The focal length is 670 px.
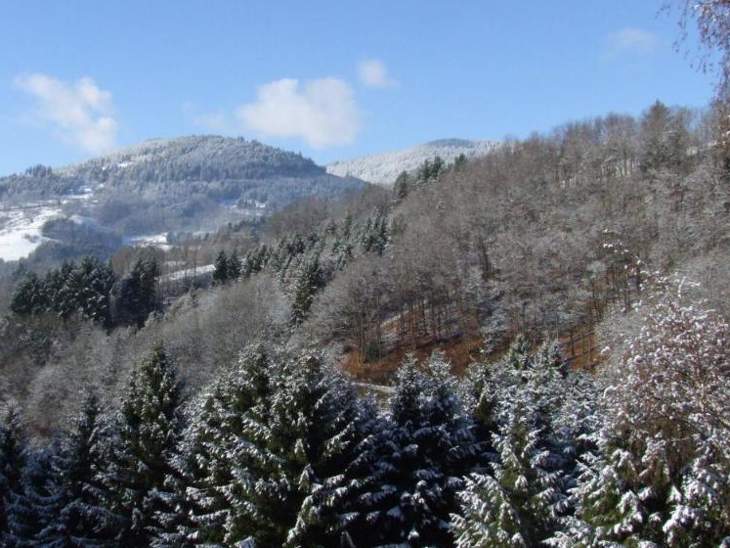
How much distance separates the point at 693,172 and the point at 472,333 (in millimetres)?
29748

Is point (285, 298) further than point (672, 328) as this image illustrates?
Yes

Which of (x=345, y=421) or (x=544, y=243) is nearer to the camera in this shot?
(x=345, y=421)

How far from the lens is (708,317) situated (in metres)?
10.1

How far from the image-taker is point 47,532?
2563 cm

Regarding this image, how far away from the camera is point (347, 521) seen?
64.8 feet

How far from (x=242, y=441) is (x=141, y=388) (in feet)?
22.1

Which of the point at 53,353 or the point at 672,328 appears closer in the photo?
the point at 672,328

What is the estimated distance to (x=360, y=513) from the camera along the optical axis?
68.8 ft

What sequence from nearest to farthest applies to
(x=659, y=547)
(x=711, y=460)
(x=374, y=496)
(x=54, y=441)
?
(x=711, y=460) → (x=659, y=547) → (x=374, y=496) → (x=54, y=441)

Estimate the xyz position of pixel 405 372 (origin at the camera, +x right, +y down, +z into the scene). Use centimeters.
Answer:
(134, 348, 2385)

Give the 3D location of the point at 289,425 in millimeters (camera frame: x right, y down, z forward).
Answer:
(-2434, 4843, 21213)

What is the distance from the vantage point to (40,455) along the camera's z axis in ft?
94.2

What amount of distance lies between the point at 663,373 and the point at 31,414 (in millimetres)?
63777

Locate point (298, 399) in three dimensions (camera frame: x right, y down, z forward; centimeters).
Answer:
(-216, 404, 2131)

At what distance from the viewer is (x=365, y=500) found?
20360 millimetres

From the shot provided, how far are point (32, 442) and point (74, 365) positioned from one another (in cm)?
887

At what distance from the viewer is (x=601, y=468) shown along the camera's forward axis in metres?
15.4

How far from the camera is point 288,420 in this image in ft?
69.7

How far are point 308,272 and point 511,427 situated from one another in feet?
192

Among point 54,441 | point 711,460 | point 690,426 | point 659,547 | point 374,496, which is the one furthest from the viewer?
point 54,441

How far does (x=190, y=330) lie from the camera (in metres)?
67.2

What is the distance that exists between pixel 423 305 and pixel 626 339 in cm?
6419
